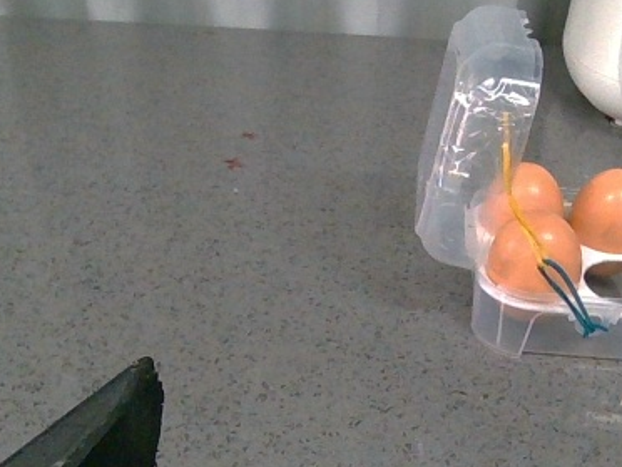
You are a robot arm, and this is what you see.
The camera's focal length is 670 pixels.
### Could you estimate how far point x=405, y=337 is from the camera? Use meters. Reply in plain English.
Measured from the camera, point x=405, y=337 is 0.313 meters away.

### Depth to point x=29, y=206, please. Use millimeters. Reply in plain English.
From the lens, point x=29, y=206 is about 420 millimeters away.

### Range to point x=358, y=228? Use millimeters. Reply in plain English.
In camera coordinates, point x=358, y=228 has a depth of 396 millimeters.

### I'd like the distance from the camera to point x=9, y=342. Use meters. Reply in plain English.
The camera is separated from point x=9, y=342 by 0.315 meters.

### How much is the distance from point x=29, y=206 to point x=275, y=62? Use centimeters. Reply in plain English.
The straight-line distance between point x=29, y=206 and point x=275, y=62 is 32.4 centimeters.

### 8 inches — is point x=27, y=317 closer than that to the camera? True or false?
false

